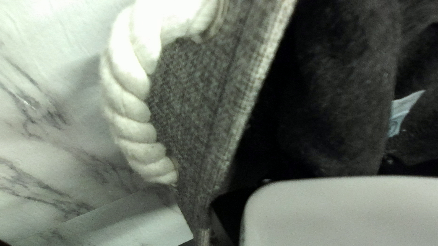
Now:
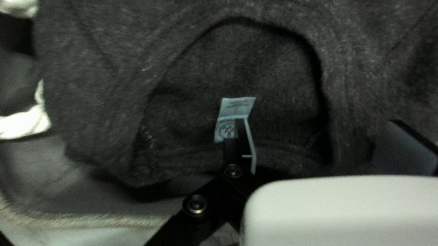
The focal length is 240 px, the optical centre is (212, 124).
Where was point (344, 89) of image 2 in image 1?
out of view
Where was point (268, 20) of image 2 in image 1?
out of view
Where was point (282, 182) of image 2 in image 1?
on the gripper
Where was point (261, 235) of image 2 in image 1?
on the gripper
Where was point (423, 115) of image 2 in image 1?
out of view
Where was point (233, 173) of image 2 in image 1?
on the gripper
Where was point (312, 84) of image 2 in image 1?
out of view
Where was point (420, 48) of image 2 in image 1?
out of view
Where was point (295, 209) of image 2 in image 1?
on the gripper
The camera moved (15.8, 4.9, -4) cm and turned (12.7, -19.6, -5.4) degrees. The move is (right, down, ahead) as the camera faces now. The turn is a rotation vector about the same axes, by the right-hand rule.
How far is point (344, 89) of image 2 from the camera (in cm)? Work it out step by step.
Match in image 1: out of view, so can't triangulate
Depth ≈ 15.4 cm
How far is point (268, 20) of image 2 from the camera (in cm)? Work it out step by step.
Match in image 1: out of view, so can't triangulate
Depth ≈ 14.3 cm
